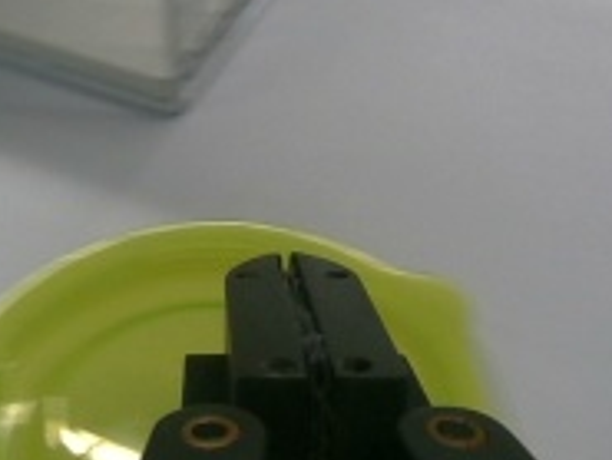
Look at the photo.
- Compute the depth of point [183, 431] in camera coordinates. Measure in meters. Tell me briefly.
- The depth is 0.070 meters.
- What distance separates point [312, 385] from the camera? Measure in meters. Tell me briefly.
- Its depth is about 0.079 meters.
- Tell me how far it is between point [183, 431] and point [517, 259]. Measure in meters. Tell me briefly.
- Looks like 0.190 meters.
- distance from camera to point [325, 190]? Measure in meters. Tell me briefly.
- Estimated at 0.253 meters.
